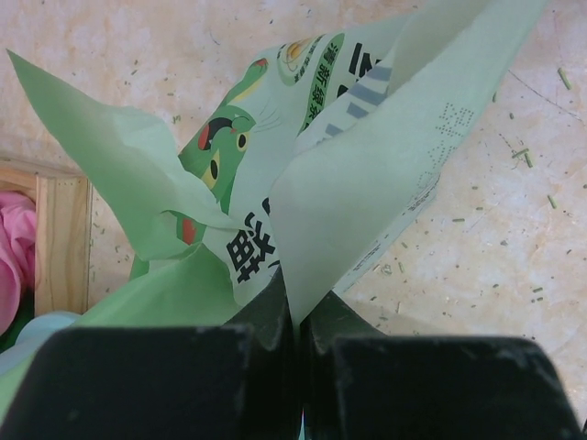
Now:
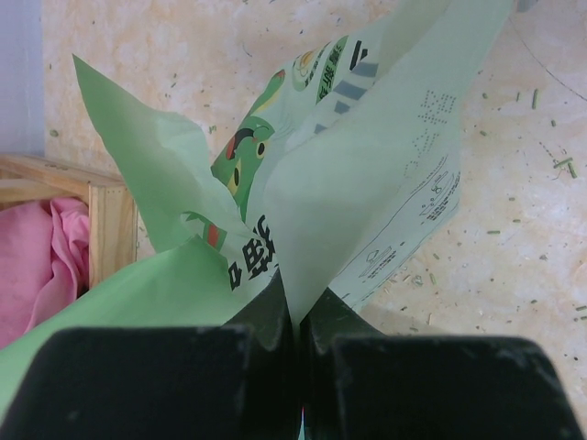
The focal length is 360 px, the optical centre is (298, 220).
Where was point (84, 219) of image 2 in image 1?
[30, 215]
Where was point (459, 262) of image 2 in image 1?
[427, 250]
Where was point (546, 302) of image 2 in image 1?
[506, 285]
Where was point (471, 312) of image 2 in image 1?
[438, 298]
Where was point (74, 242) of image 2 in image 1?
[17, 240]
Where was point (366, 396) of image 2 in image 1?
on the gripper
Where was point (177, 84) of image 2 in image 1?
[138, 72]
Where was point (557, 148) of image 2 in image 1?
[515, 140]
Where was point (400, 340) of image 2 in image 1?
on the gripper
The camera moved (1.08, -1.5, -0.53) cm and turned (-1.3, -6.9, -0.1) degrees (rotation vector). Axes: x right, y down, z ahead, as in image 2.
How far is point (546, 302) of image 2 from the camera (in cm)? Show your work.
Same point in image 1: (506, 285)
Lens distortion: small
With the camera's turn undone = (506, 285) rotated by (1.3, 6.9, 0.1) degrees = (567, 282)
Parallax in x = 567 - 546 = 21 px
Pixels from centre = 567 - 298 = 269 px
Depth = (focal length * move right - pixels from centre * move ahead) / parallax = (360 * 1.08 - 269 * (-0.53)) / 21 = (388.8 - (-142.57)) / 21 = 531.37 / 21 = 25.3 cm
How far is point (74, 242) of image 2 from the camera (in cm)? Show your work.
Same point in image 1: (17, 240)
Lens distortion: small
With the camera's turn undone = (17, 240) rotated by (1.3, 6.9, 0.1) degrees = (81, 230)
Parallax in y = 230 - 242 = -12 px
Pixels from centre = 230 - 220 = 10 px
Depth = (focal length * move down - pixels from centre * move ahead) / parallax = (360 * (-1.5) - 10 * (-0.53)) / (-12) = (-540 - (-5.3)) / (-12) = -534.7 / (-12) = 44.6 cm
